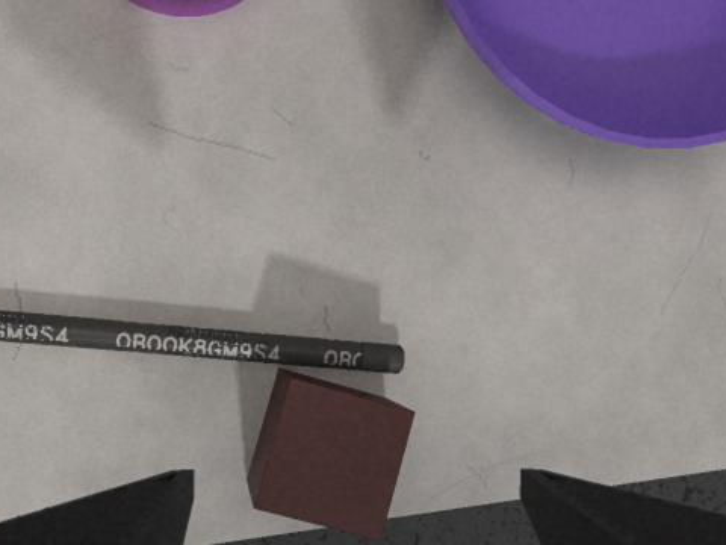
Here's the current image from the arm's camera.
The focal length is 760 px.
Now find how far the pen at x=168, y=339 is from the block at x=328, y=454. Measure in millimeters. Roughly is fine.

59 millimetres.

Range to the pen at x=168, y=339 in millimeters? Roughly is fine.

222 millimetres.

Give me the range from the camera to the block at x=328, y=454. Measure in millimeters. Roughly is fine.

204 millimetres.

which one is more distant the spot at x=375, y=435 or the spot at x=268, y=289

The spot at x=268, y=289.

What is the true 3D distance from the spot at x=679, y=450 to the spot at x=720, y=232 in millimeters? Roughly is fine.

77 millimetres.

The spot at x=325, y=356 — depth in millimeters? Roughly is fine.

232 millimetres.

